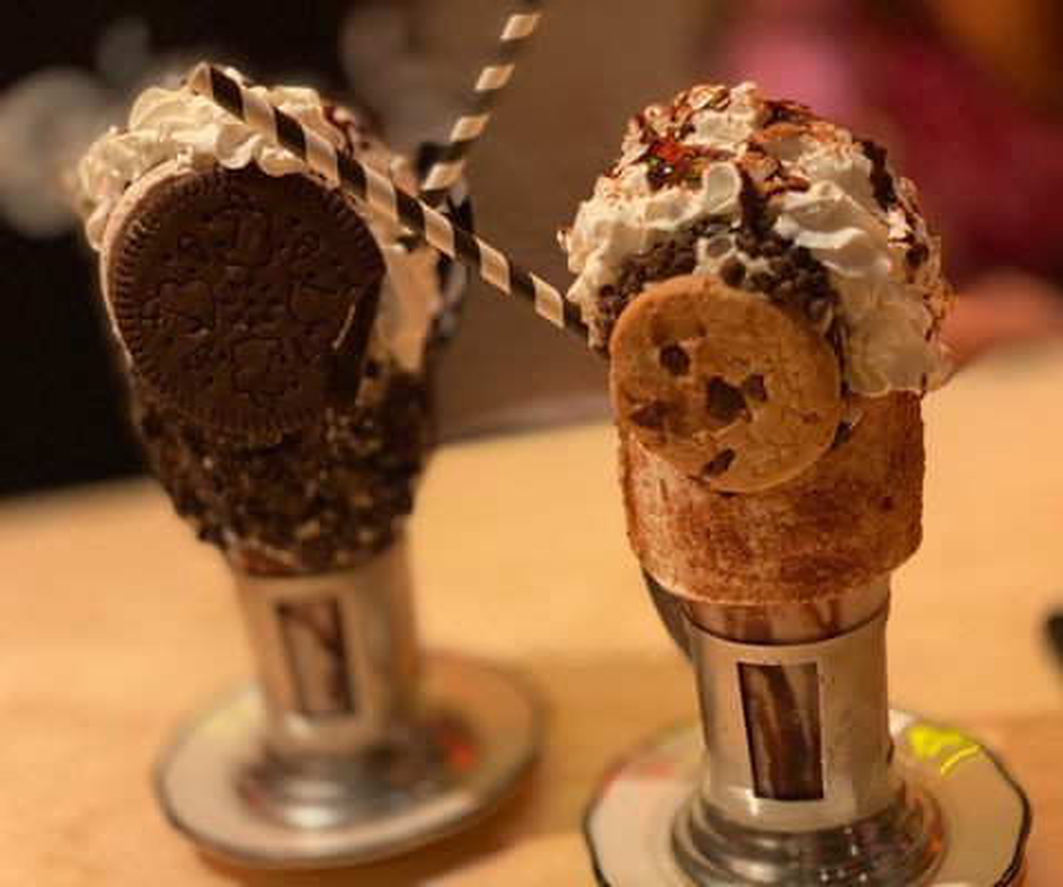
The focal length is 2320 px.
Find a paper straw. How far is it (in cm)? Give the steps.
Location: (380, 194)
Edge pixels: (194, 74), (584, 327)
Size in the image = √((584 − 194)² + (327 − 74)²) = 465 px
True size ≈ 15.4 cm
Depth = focal length × true size ÷ size in the image = 2320 × 15.4 ÷ 465 = 76.8 cm
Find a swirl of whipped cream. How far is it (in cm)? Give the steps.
Location: (784, 202)
Edge pixels: (624, 158), (948, 300)
Size in the image = √((948 − 624)² + (300 − 158)²) = 354 px
True size ≈ 11.3 cm
Depth = focal length × true size ÷ size in the image = 2320 × 11.3 ÷ 354 = 74.1 cm
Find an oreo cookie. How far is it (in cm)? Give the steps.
Location: (245, 300)
Edge pixels: (147, 194), (342, 402)
Size in the image = √((342 − 147)² + (402 − 194)²) = 285 px
True size ≈ 10.0 cm
Depth = focal length × true size ÷ size in the image = 2320 × 10.0 ÷ 285 = 81.4 cm
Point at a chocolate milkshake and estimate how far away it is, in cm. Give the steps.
Location: (771, 437)
Edge pixels: (744, 85), (811, 877)
Size in the image = √((811 − 744)² + (877 − 85)²) = 795 px
True size ≈ 25.7 cm
Depth = focal length × true size ÷ size in the image = 2320 × 25.7 ÷ 795 = 75.0 cm
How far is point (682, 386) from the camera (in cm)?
72.5
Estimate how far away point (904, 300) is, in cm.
73.2
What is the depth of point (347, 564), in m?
0.918
